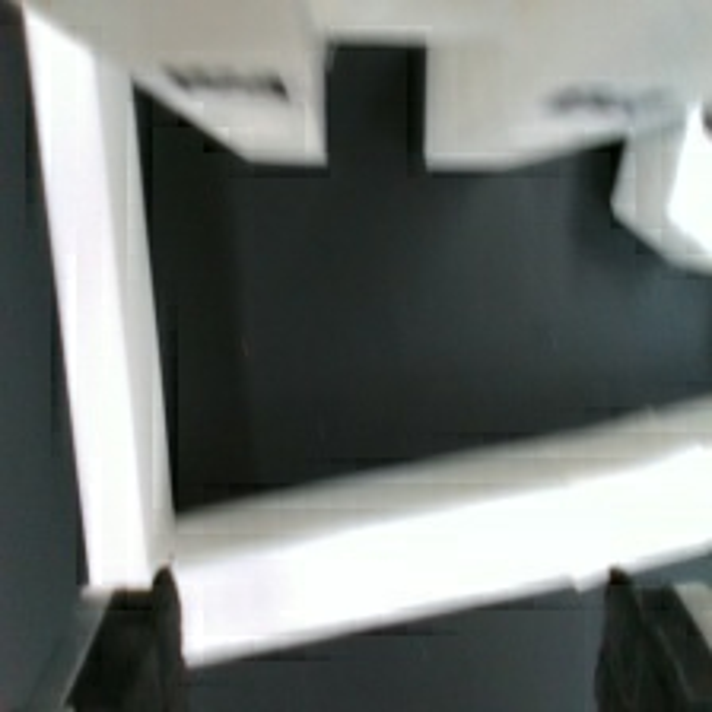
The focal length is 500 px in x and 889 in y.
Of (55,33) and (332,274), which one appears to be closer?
(55,33)

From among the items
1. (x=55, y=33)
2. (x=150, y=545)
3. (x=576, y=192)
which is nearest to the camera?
(x=55, y=33)

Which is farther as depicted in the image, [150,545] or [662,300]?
[662,300]

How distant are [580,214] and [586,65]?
12.9cm

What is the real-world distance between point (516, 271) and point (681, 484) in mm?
74

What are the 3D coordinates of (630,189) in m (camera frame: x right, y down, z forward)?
(0.105, -0.035, 0.195)

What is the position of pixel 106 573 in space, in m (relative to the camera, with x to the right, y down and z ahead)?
(-0.088, 0.043, 0.174)

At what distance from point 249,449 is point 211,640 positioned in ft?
0.15

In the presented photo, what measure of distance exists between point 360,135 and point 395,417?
0.215 feet

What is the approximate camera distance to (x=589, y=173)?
0.20 metres

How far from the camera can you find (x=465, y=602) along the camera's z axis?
21.5cm

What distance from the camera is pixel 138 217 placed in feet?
0.61

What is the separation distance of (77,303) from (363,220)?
4.02 inches

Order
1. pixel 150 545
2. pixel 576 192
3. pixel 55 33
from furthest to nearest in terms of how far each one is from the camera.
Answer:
pixel 576 192, pixel 150 545, pixel 55 33

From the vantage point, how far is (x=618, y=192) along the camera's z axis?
20.1cm

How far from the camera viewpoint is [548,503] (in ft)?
0.60

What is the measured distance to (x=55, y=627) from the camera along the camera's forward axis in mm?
206

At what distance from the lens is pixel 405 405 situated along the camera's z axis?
8.14 inches

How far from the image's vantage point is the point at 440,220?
20.1cm

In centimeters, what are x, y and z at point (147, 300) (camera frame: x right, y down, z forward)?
(-8.1, -1.1, 19.2)

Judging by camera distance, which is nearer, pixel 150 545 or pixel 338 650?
pixel 150 545

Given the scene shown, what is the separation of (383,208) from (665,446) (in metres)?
0.12

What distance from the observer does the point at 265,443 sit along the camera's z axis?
20.5 cm
